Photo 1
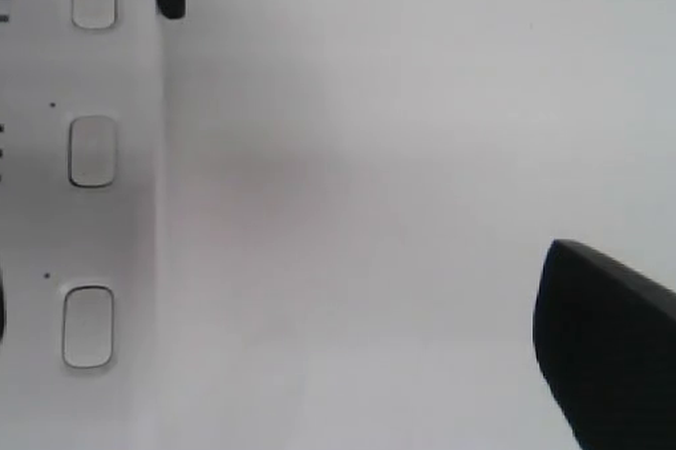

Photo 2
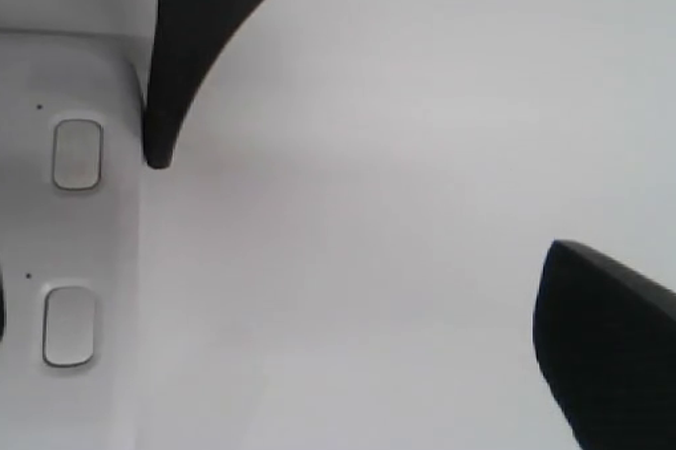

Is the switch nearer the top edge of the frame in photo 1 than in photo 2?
Yes
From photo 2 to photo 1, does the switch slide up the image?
Yes
